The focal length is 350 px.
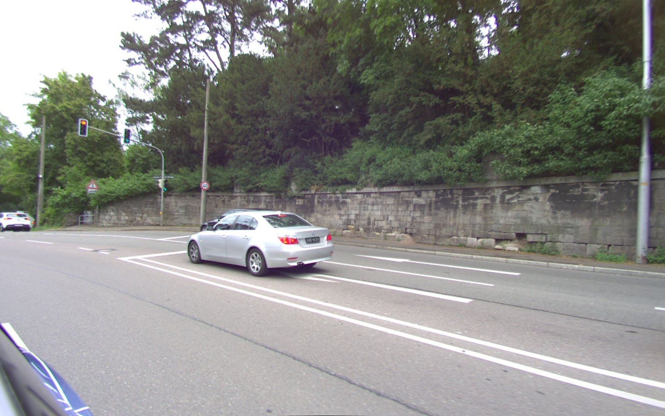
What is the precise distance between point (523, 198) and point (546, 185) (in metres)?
0.71

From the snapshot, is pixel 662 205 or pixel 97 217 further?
pixel 97 217

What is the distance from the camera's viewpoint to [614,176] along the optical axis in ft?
29.9

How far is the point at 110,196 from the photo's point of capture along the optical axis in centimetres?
2603

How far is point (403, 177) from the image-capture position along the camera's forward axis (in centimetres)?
1320

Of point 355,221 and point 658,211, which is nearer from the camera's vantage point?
point 658,211

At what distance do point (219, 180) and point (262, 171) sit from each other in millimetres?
3530

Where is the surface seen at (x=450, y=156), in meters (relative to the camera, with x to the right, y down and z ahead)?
(4.48, -1.76, 12.55)

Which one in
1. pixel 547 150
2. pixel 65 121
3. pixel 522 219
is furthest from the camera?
pixel 65 121

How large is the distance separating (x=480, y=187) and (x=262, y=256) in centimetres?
792

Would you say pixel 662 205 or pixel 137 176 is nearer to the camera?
pixel 662 205

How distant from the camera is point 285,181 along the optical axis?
19.7 m

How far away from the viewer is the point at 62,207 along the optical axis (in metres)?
29.3

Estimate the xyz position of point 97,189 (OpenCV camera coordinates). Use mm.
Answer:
(-17856, -1321, 26815)

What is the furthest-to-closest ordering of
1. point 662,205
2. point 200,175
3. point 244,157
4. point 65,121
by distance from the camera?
point 65,121, point 200,175, point 244,157, point 662,205

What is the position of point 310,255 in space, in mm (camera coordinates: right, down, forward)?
(-365, 1039, 7591)

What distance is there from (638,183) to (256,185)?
17684 millimetres

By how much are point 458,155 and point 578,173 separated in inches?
139

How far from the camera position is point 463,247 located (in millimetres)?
11957

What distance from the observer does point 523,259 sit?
9299 mm

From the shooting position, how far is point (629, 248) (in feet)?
28.9

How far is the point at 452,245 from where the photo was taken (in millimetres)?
12279

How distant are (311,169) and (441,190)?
8.19m
